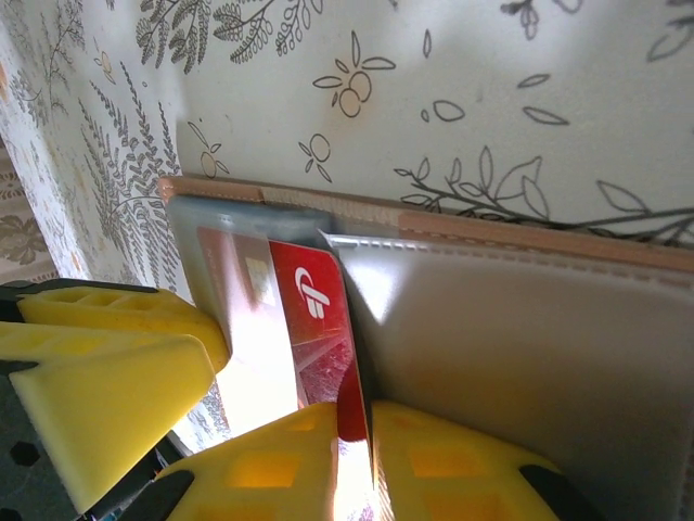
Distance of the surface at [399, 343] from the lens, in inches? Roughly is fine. 3 in
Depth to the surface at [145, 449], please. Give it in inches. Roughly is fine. 4 in
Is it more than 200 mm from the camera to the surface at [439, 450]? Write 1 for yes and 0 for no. 0
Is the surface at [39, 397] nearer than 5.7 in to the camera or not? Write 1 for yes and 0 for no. 1
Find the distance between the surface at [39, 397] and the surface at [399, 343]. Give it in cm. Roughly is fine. 8 cm
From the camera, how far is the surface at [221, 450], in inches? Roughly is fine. 3 in
